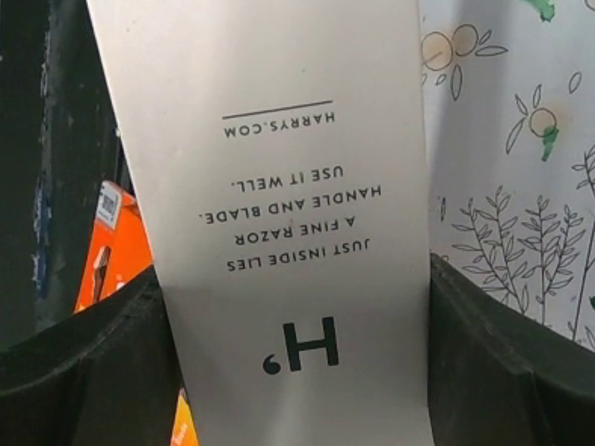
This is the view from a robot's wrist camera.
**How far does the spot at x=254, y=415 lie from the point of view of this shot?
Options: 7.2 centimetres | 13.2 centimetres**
13.2 centimetres

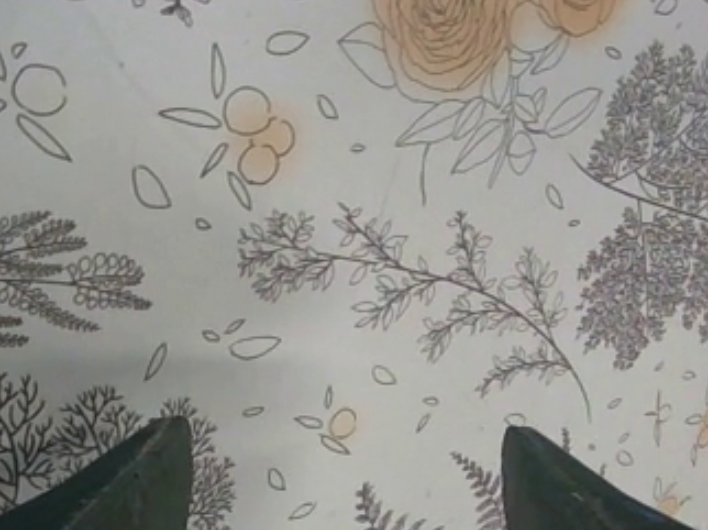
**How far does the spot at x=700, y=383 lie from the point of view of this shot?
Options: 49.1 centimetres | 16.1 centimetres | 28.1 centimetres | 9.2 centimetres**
28.1 centimetres

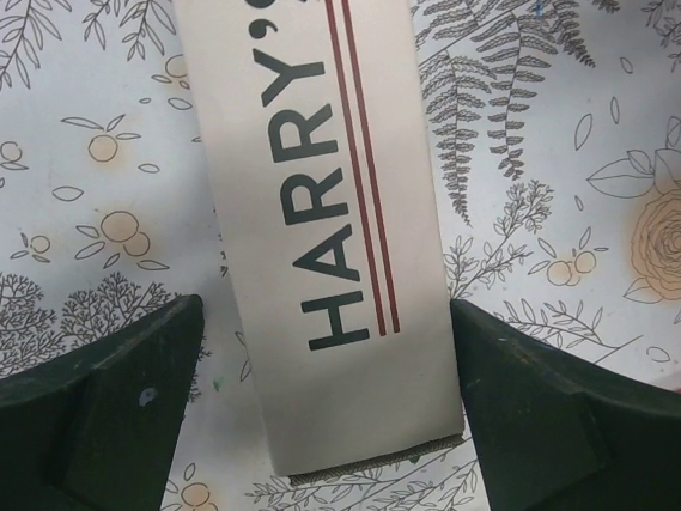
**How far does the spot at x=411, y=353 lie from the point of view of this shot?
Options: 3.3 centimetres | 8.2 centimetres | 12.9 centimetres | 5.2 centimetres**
12.9 centimetres

